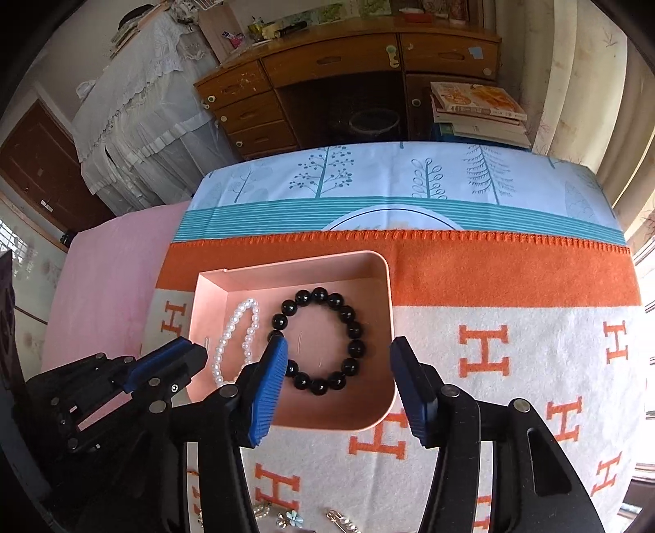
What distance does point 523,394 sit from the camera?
15.3cm

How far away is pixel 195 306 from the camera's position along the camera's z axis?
0.209 metres

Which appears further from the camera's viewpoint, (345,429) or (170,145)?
(170,145)

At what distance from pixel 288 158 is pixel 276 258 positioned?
0.175 metres

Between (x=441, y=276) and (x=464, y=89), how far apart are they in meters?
0.660

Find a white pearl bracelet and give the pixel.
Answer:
(240, 336)

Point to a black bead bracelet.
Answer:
(319, 340)

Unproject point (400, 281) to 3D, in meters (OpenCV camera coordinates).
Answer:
(0.056, -0.001, 0.221)

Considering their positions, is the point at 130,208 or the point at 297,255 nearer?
the point at 297,255

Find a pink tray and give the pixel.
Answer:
(385, 287)

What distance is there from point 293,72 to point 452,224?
88.4 centimetres

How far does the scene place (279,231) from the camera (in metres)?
0.282

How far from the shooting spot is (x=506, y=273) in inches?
7.76

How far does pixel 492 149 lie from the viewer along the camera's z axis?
260 mm

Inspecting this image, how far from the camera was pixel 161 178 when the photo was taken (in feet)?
3.701

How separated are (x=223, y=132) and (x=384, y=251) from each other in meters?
1.284

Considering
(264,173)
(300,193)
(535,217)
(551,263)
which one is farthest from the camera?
(264,173)

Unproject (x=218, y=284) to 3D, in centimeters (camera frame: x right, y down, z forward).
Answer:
(-12.5, 0.2, 24.1)

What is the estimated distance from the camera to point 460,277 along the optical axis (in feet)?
0.683

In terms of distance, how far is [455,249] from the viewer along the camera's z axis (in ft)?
0.717
